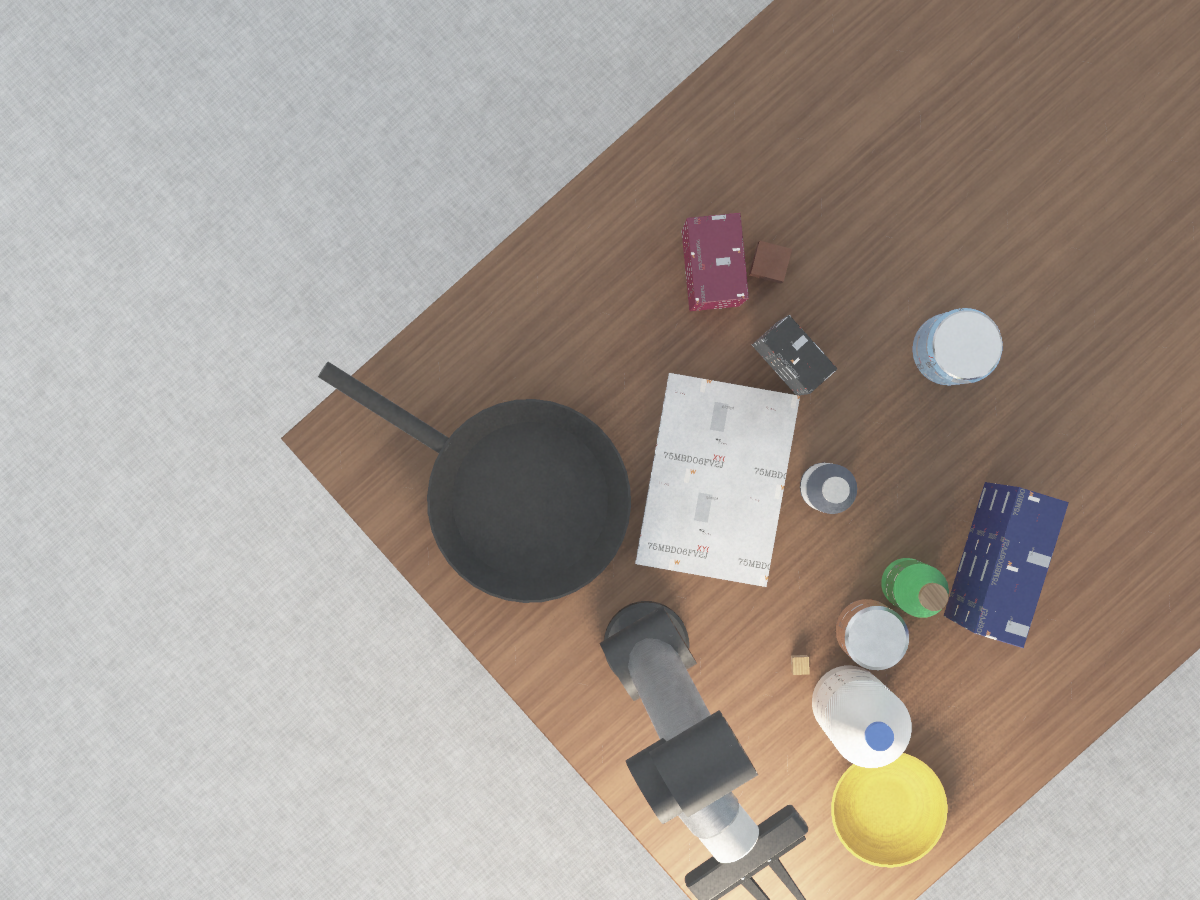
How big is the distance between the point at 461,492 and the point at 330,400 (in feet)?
0.627

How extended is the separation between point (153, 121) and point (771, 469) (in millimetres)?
1209

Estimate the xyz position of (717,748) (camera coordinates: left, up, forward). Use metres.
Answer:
(-0.118, -0.299, 2.312)

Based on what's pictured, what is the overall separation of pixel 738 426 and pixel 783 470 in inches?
2.94

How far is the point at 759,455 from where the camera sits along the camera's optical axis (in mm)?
2734

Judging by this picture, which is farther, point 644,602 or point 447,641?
point 447,641

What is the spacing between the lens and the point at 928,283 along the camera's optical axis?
275.3cm

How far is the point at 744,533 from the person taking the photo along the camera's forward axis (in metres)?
2.735

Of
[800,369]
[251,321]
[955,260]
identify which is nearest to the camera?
[800,369]

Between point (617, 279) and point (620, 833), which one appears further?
point (620, 833)

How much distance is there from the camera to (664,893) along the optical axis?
3.423 m

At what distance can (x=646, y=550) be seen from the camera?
2735mm

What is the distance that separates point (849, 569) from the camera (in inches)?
108.55

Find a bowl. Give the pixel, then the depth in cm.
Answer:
[889, 811], 275.6 cm

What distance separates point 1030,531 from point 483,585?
0.642m

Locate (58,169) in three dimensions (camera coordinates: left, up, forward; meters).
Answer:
(0.800, 0.415, 3.412)

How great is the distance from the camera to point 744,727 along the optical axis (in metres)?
2.759

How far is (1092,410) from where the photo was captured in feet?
9.039

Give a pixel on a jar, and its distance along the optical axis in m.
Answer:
(957,347), 2.605 m
